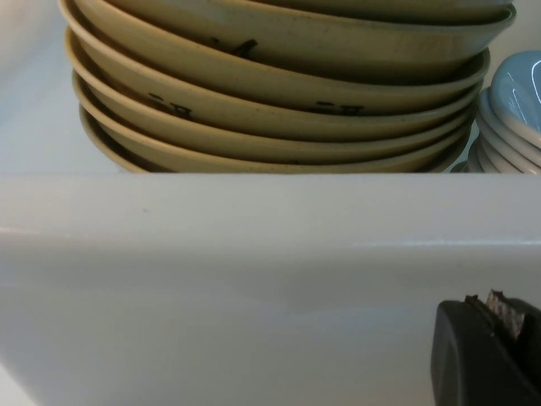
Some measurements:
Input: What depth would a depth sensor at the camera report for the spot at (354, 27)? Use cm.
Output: ~17.5 cm.
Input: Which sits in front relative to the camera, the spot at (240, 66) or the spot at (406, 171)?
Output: The spot at (240, 66).
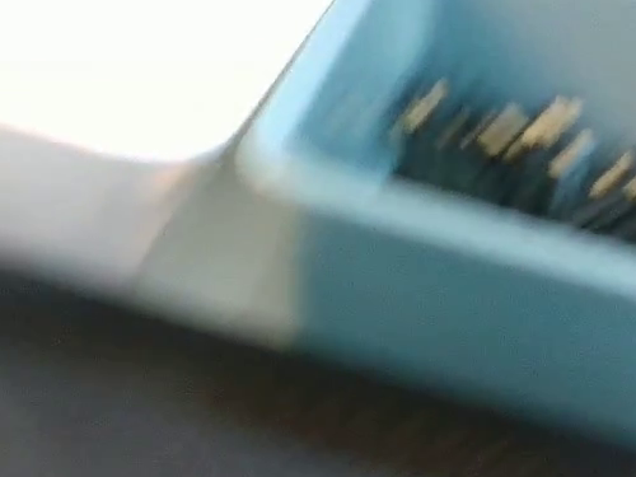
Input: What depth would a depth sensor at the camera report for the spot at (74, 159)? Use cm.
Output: ~40.8 cm.
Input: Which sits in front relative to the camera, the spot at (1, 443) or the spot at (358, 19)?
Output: The spot at (1, 443).
